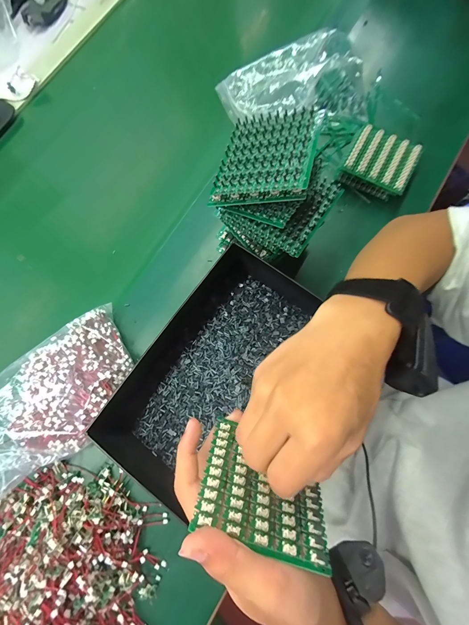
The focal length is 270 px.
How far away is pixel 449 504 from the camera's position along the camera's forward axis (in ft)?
0.975

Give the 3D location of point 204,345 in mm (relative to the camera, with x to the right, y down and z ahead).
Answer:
(-33, 37, 301)

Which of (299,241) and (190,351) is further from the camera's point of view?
(190,351)

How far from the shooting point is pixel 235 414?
230 millimetres

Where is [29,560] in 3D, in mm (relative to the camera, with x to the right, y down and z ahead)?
(-208, 251, 271)

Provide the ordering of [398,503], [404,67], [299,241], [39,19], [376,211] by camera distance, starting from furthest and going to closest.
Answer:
[39,19] → [404,67] → [376,211] → [398,503] → [299,241]

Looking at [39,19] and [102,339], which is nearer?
[102,339]

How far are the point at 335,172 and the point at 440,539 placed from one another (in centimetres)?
45.3

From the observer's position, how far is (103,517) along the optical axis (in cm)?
29.0

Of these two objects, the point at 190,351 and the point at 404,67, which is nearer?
the point at 190,351

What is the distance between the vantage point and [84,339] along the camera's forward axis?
320 millimetres

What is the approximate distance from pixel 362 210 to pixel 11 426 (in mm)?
498

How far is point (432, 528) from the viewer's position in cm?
28.5

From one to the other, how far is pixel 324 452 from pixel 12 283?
2.346 ft

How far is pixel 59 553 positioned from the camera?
26.3 centimetres

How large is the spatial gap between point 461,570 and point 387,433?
16.8cm

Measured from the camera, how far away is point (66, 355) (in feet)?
1.012

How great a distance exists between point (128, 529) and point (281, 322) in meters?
0.286

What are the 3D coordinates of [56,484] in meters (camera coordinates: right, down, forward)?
(-0.210, 0.202, 0.315)

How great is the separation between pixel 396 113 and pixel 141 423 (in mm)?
573

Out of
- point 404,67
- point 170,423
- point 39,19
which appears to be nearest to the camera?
point 170,423

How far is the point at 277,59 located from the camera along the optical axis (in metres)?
0.431

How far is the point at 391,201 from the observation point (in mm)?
376
